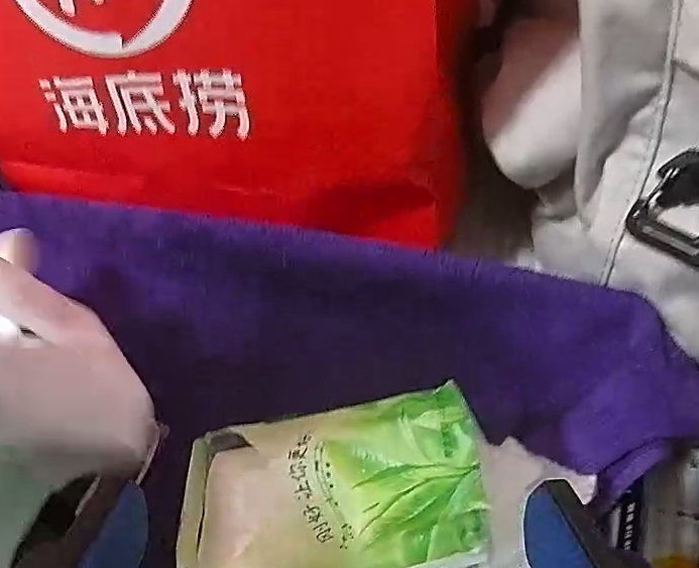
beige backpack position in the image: (x=678, y=92)
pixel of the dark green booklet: No dark green booklet in this image
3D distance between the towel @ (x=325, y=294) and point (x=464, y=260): 5.7 cm
